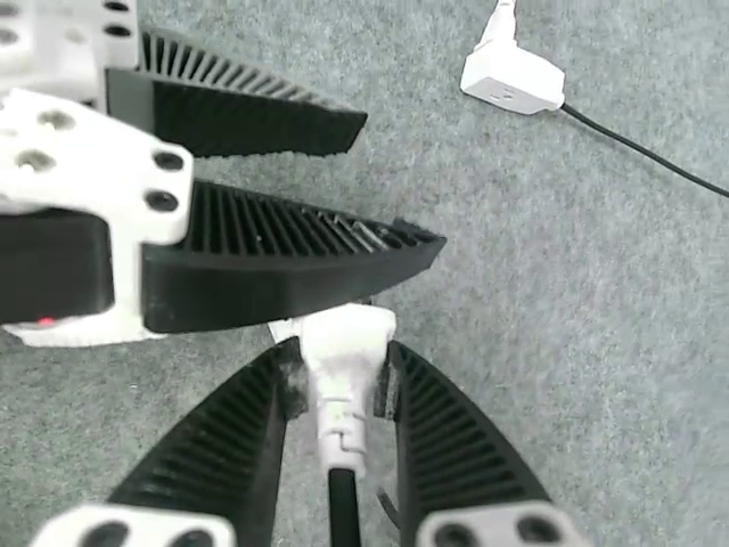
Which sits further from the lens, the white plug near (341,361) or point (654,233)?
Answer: point (654,233)
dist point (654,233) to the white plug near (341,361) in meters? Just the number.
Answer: 0.306
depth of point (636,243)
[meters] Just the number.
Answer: 0.345
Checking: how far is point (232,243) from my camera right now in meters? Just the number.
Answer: 0.100
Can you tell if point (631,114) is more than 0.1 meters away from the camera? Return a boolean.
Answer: true
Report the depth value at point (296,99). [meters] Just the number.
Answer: 0.153
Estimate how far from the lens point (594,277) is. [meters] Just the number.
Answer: 0.335
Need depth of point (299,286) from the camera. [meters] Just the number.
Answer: 0.105
